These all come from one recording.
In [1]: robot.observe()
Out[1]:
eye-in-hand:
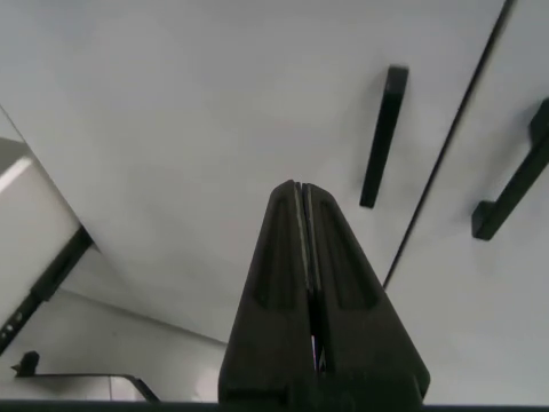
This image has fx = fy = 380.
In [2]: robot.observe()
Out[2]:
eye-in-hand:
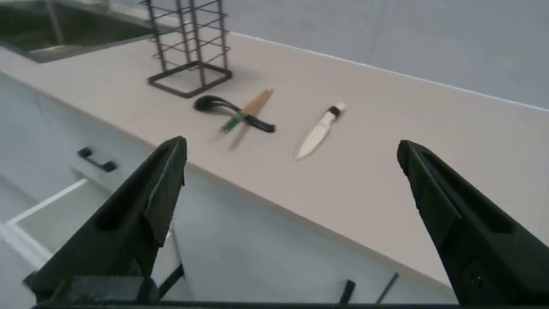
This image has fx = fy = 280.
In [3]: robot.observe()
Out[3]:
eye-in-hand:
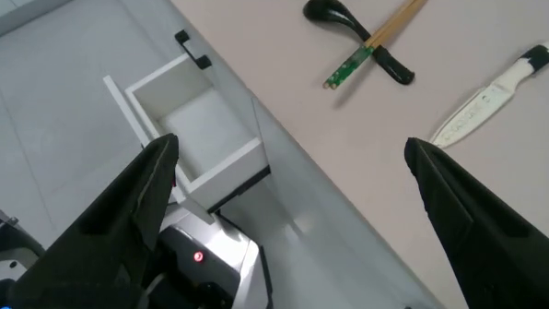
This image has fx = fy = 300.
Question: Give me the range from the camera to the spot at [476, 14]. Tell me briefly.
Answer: About 41.5 centimetres from the camera.

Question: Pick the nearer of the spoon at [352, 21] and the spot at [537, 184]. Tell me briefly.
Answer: The spot at [537, 184] is closer.

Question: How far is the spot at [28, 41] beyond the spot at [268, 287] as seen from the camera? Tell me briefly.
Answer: Looks like 63.7 centimetres.

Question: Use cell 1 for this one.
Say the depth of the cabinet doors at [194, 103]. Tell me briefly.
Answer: Looks like 29.1 centimetres.

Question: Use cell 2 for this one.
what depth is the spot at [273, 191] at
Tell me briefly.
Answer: Maybe 38.7 centimetres.

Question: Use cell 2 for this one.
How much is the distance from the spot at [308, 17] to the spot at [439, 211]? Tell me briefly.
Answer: About 82.2 centimetres apart.

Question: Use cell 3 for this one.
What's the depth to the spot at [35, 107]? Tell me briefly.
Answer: Maybe 133.2 centimetres.

